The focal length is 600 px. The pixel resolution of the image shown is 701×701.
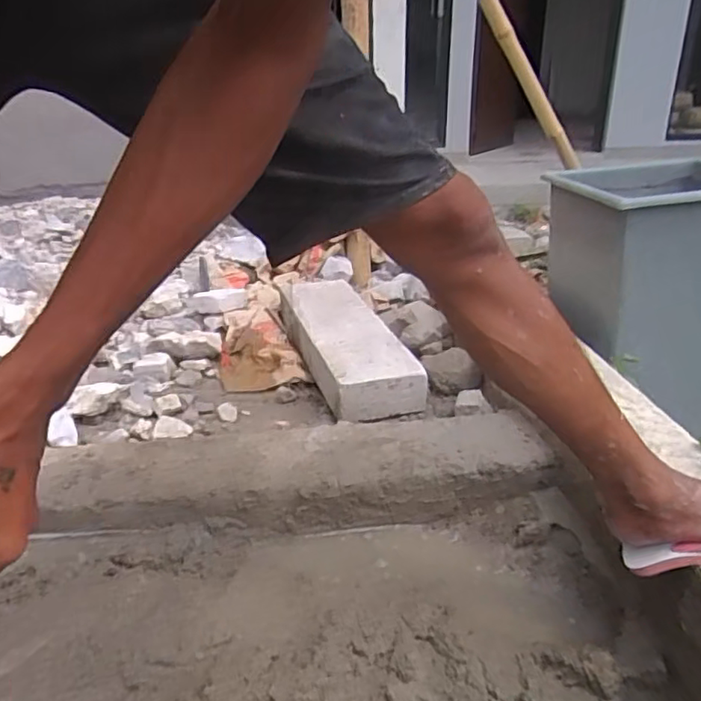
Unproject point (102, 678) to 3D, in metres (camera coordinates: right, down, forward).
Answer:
(-0.277, 0.366, 0.666)

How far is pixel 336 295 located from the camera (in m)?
1.566

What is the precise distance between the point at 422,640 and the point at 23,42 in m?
0.780

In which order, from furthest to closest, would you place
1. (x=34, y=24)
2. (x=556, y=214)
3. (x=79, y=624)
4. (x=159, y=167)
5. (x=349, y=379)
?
(x=556, y=214) > (x=349, y=379) > (x=79, y=624) > (x=34, y=24) > (x=159, y=167)

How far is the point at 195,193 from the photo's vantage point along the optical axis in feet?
1.094

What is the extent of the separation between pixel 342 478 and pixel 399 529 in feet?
0.455

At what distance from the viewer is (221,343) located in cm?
160.3

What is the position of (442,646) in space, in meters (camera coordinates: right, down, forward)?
(0.121, 0.386, 0.779)

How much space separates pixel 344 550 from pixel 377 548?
5.6 centimetres

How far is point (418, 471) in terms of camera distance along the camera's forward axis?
3.346ft

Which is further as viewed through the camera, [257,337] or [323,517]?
[257,337]

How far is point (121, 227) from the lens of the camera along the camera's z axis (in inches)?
13.04

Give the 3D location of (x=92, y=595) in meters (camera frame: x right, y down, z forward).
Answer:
(-0.338, 0.320, 0.781)

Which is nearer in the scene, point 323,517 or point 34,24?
point 34,24

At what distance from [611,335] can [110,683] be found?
40.46 inches

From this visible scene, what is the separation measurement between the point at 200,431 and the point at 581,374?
2.775 feet

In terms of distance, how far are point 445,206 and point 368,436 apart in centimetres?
67.8

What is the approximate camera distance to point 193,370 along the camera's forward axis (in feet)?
4.901

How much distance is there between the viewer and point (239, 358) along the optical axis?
1.553m

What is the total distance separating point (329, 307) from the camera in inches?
59.35

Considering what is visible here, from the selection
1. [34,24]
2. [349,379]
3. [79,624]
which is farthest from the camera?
[349,379]

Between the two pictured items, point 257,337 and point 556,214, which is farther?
point 257,337

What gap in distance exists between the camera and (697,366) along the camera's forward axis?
52.34 inches
